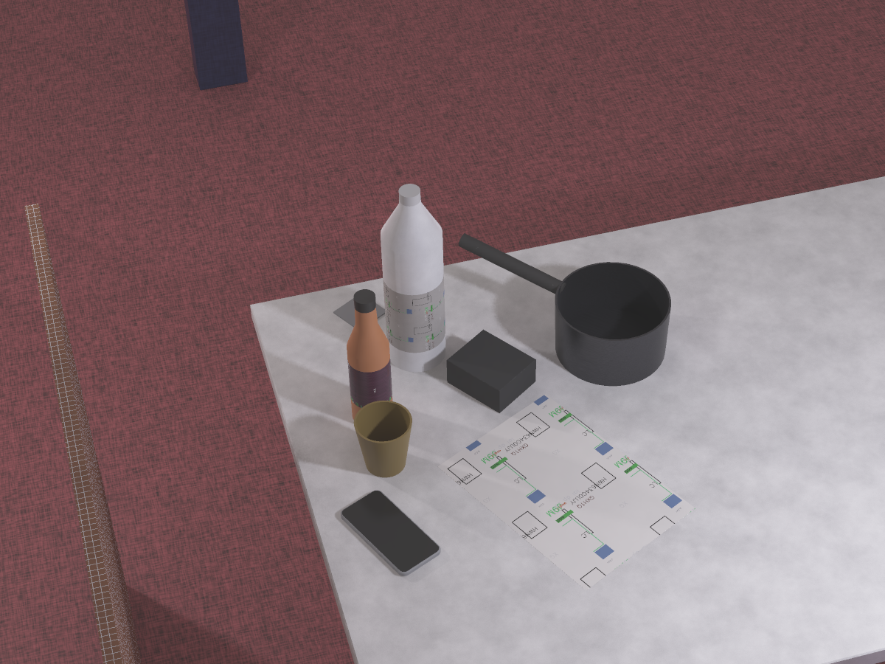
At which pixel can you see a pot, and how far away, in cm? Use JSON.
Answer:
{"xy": [599, 314], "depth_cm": 274.2}

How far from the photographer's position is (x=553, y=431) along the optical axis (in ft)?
8.44

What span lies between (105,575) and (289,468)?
1285 millimetres

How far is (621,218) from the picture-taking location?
12.618 feet

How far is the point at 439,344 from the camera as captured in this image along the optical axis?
2650mm

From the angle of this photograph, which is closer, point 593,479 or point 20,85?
point 593,479

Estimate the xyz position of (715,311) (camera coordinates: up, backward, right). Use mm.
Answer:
(31, -2747, 417)

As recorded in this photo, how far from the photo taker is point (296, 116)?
4134 millimetres

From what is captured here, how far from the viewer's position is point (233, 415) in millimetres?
3450

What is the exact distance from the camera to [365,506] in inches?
97.20

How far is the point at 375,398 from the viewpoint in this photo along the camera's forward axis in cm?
254.3

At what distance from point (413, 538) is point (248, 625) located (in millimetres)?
761

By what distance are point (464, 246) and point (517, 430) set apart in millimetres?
304

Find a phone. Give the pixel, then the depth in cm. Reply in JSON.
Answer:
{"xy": [390, 533], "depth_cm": 243.4}

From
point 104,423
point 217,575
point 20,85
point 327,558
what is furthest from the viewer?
point 20,85

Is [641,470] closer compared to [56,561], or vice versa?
[641,470]

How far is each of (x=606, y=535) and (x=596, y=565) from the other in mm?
53

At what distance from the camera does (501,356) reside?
2.62m

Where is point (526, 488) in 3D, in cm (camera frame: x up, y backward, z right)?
(-21.8, -249.6, 11.6)
